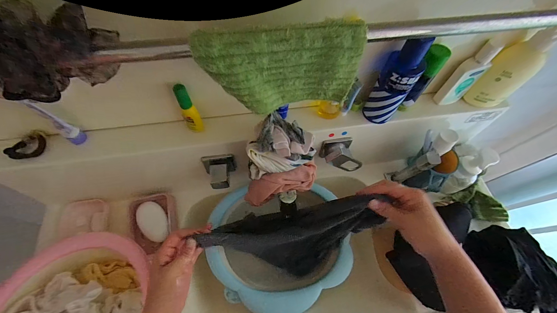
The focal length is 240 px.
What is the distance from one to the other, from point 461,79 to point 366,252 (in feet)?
1.436

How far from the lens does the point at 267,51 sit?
0.788 ft

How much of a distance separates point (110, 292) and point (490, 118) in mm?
813

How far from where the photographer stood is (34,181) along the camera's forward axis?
0.452 metres

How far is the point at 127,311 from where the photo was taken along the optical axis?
372 millimetres

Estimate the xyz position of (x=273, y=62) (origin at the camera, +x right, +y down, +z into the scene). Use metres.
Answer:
(-0.005, -0.101, 0.253)

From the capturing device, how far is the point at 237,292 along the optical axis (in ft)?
1.597

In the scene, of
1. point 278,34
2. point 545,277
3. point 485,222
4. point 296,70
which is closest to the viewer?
point 278,34

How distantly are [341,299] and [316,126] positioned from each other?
0.380 meters

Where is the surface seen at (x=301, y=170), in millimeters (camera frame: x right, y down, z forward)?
(41, 25, 425)

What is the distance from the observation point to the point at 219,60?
9.33 inches

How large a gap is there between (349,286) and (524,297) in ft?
0.982

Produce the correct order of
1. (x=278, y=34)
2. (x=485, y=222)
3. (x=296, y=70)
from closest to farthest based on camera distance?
1. (x=278, y=34)
2. (x=296, y=70)
3. (x=485, y=222)

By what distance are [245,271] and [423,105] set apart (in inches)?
20.91

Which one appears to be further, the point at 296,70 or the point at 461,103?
the point at 461,103

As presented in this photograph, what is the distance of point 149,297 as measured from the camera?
315 mm

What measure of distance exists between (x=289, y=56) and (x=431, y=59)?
0.952 feet

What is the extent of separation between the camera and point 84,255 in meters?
0.424

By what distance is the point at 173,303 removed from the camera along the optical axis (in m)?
0.319

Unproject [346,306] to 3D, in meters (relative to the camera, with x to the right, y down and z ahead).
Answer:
(0.145, 0.319, 0.506)

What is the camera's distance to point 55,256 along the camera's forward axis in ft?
1.330

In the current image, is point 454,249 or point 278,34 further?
point 454,249

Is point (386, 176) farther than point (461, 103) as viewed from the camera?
Yes
